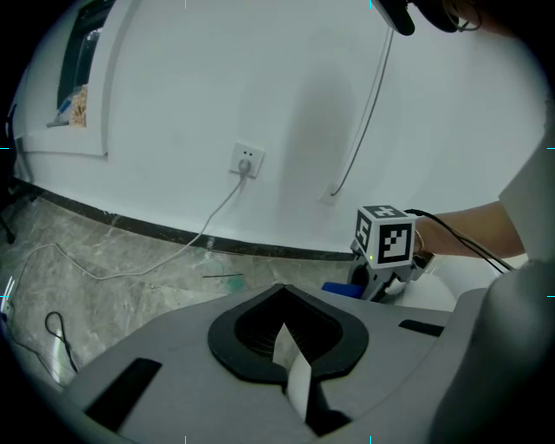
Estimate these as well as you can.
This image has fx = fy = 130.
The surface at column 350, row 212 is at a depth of fifty-nine centimetres.
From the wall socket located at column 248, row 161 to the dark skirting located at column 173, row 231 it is forty centimetres.
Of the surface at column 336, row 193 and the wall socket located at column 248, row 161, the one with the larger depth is the surface at column 336, row 193.
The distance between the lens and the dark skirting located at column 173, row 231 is forty-four centimetres.
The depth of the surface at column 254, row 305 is seven centimetres.
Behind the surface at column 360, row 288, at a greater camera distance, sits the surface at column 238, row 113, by eight centimetres.
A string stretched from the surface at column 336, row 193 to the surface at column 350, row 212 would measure sixteen centimetres.
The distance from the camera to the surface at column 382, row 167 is forty-six centimetres.
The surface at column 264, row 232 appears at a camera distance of fifty-seven centimetres.
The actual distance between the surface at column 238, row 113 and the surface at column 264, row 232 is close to forty-five centimetres.
